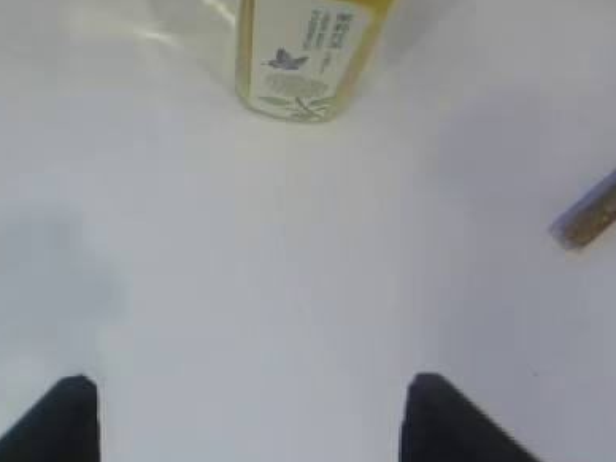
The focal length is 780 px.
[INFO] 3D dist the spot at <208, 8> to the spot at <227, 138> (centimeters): 7.3
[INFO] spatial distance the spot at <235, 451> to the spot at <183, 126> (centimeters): 16.2
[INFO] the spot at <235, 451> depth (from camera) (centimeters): 36.3
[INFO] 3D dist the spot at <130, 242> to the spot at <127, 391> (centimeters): 7.2
